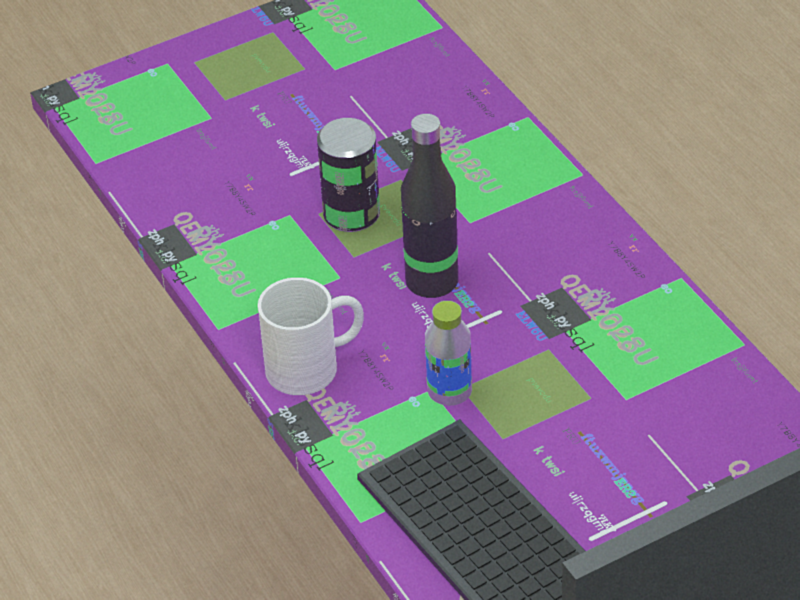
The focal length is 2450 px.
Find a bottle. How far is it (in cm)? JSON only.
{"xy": [429, 215], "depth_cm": 264.2}
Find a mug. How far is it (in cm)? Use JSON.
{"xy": [302, 334], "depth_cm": 257.0}
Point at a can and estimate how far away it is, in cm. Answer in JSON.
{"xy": [348, 174], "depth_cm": 274.3}
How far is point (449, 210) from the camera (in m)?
2.650
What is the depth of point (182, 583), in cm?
338.1
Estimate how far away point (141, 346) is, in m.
3.706
